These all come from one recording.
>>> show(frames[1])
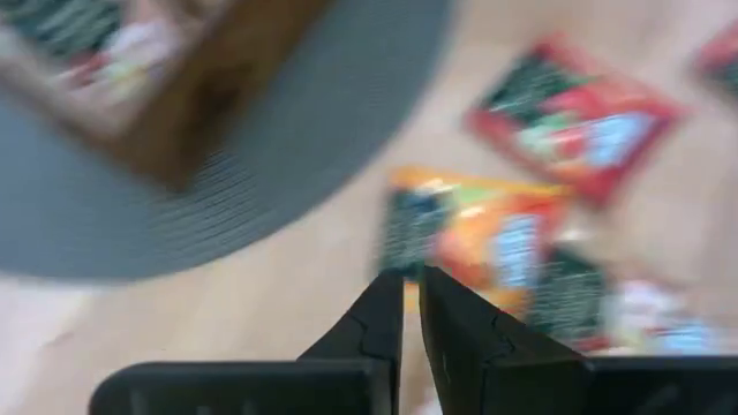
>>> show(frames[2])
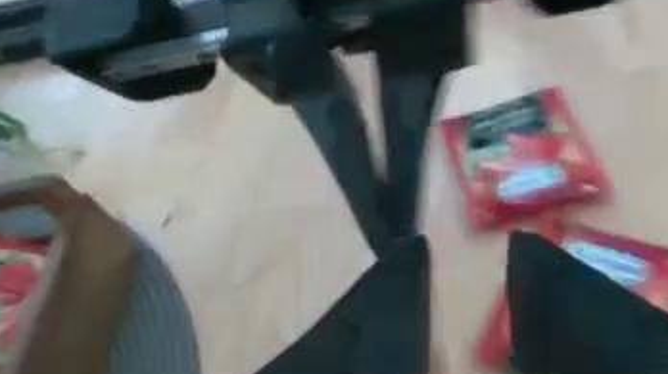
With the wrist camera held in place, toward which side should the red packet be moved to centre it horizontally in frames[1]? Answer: left
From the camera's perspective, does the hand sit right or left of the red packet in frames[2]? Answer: left
